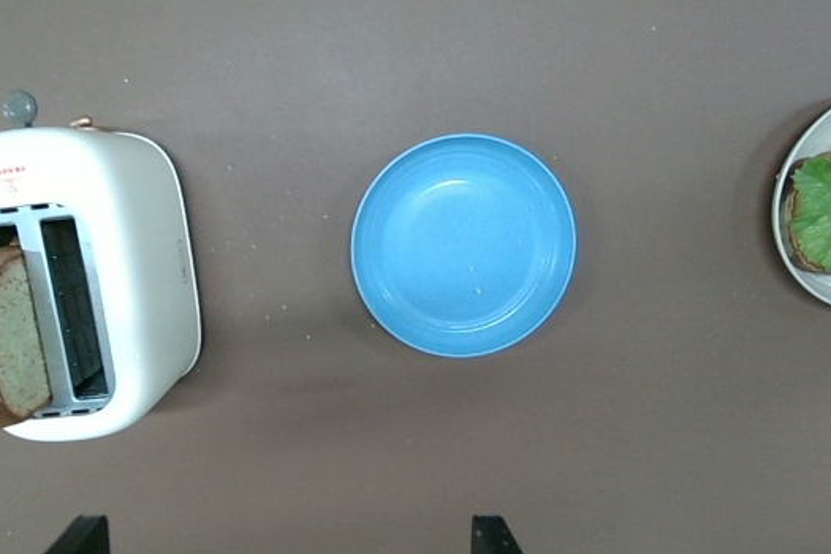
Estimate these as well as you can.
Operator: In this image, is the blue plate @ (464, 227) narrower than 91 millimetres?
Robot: No.
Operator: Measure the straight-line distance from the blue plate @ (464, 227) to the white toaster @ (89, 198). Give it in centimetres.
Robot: 31.9
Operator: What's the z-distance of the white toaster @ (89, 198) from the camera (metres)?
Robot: 0.409
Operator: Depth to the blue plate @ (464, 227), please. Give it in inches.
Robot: 21.9
